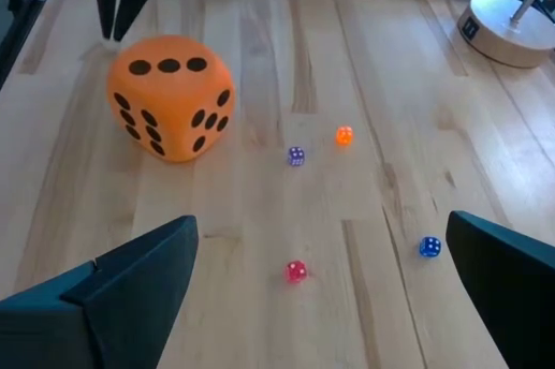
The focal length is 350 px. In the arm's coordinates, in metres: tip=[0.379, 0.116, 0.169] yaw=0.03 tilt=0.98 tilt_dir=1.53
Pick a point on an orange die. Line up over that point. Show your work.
Orange die: pixel (169, 85)
Going straight down, the gripper lands at: (287, 339)
Error right in the image: about -0.102 m
Error up in the image: about 0.163 m
Image right, in the arm's axes = (cos(yaw), sin(yaw)) = (cos(0.03), sin(0.03)) = (1.000, 0.030)
Image up, in the arm's axes = (-sin(yaw), cos(yaw)) = (-0.030, 1.000)
Move = error right * image right + error up * image up = -0.102 * (1.000, 0.030) + 0.163 * (-0.030, 1.000) = (-0.107, 0.160) m
Target = tip + move = (0.379, 0.116) + (-0.107, 0.160) = (0.272, 0.276) m
Length of the move = sqrt((-0.107)^2 + 0.160^2) = 0.192 m
Lined up already (within 0.02 m)? 0.192 >= 0.02, so no
